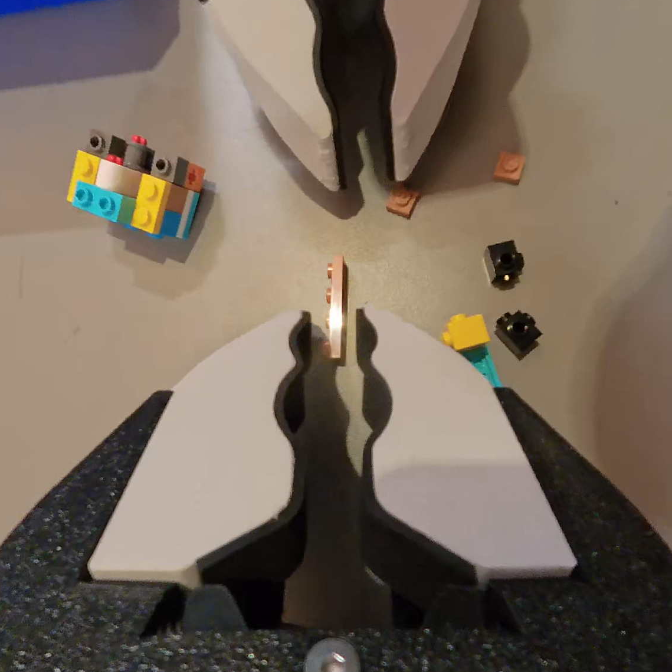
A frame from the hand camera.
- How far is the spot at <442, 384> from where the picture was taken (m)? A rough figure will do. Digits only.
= 0.10
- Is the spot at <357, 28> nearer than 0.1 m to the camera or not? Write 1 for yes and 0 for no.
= 0
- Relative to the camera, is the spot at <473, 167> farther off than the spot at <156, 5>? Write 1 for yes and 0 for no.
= 0
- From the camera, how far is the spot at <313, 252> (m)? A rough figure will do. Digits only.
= 0.16
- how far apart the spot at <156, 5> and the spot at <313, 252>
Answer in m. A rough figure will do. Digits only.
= 0.12
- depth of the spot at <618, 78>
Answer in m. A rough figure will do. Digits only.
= 0.15
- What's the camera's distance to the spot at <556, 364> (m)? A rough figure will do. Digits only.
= 0.14
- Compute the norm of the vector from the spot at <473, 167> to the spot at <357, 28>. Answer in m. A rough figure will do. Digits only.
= 0.07
